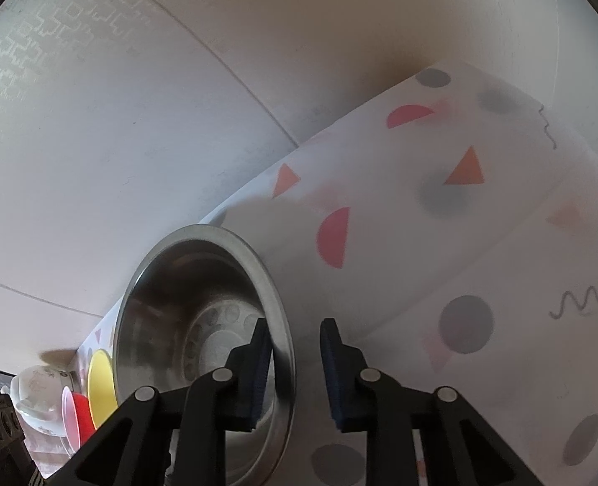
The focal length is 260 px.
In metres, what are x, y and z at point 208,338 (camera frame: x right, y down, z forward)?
(-0.073, 0.076, 0.188)

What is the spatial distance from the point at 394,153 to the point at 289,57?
12.5 cm

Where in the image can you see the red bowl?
(79, 417)

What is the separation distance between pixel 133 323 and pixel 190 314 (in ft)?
0.17

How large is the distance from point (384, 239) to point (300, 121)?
15.6 centimetres

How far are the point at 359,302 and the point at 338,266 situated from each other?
2.7 centimetres

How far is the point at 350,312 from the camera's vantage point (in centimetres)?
14.6

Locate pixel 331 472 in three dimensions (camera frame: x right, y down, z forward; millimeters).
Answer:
(20, 136, 107)

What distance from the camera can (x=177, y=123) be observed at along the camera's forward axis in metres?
0.19

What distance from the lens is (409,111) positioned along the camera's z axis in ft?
0.58

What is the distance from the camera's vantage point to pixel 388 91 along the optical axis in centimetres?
19.5

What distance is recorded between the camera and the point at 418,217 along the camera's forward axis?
0.14m

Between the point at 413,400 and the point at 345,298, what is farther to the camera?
the point at 345,298

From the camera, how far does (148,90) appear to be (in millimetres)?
157

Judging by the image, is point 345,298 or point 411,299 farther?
point 345,298

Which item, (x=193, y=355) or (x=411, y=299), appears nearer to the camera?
(x=411, y=299)

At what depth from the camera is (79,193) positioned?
186 millimetres

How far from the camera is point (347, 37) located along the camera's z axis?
0.18 metres
